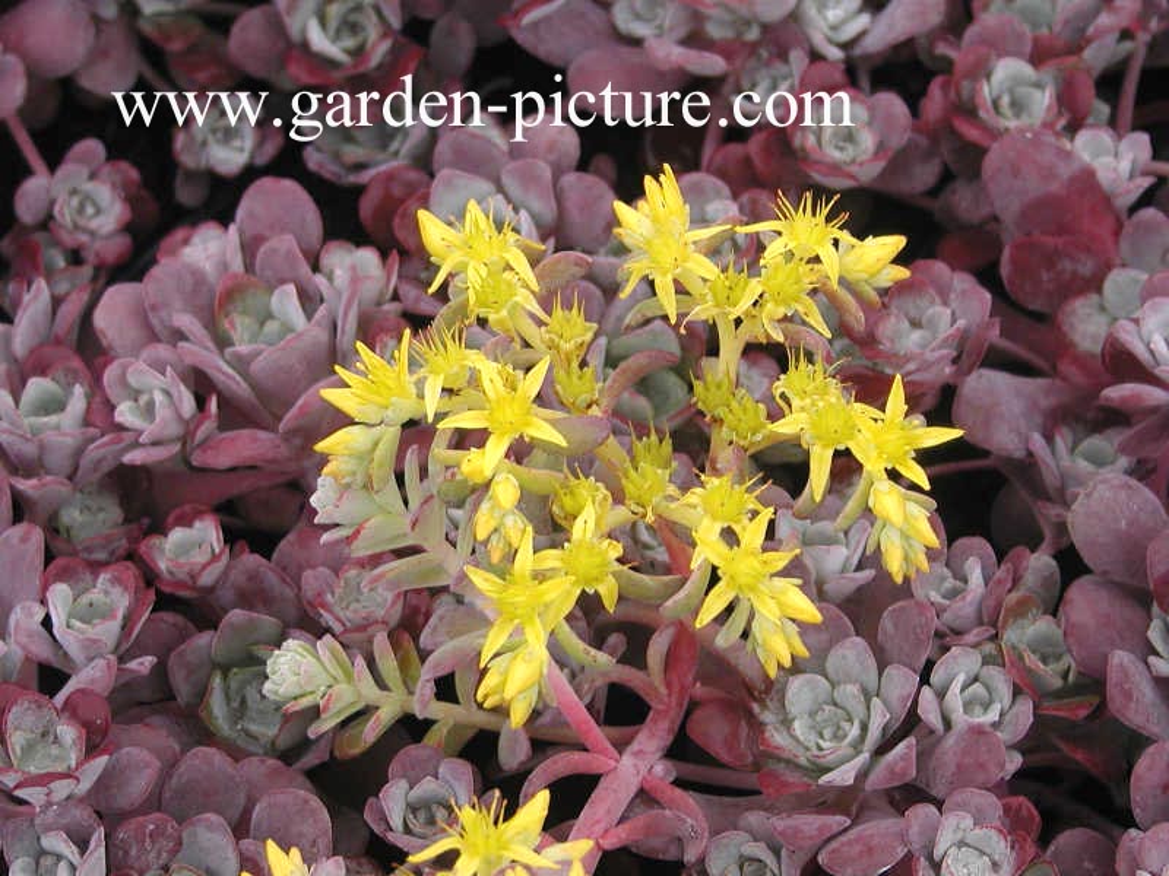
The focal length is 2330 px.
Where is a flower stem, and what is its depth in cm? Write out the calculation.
Location: (501, 720)
Opposite edges: (417, 714), (627, 740)
Span in pixels = sqrt((627 - 417)^2 + (740 - 714)^2) = 212 px
Actual span ≈ 2.9 cm
Distance from the camera = focal length * actual span / span in pixels = 2330 * 2.9 / 212 = 31.9 cm
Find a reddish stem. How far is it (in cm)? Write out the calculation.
Location: (1131, 85)
Opposite edges: (1120, 135), (1143, 32)
Span in pixels = sqrt((1143 - 1120)^2 + (135 - 32)^2) = 106 px
Actual span ≈ 1.8 cm
Distance from the camera = focal length * actual span / span in pixels = 2330 * 1.8 / 106 = 39.6 cm
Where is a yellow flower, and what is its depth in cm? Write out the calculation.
Location: (756, 594)
Opposite edges: (718, 536), (789, 665)
Span in pixels = sqrt((789 - 718)^2 + (665 - 536)^2) = 147 px
Actual span ≈ 1.8 cm
Distance from the camera = focal length * actual span / span in pixels = 2330 * 1.8 / 147 = 28.5 cm
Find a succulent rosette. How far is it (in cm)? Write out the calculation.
Location: (839, 721)
Opposite edges: (763, 755), (916, 685)
Span in pixels = sqrt((916 - 763)^2 + (755 - 685)^2) = 168 px
Actual span ≈ 2.3 cm
Distance from the camera = focal length * actual span / span in pixels = 2330 * 2.3 / 168 = 31.9 cm
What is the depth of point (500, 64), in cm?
44.1
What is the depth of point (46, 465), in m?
0.345
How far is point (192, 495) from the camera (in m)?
0.355
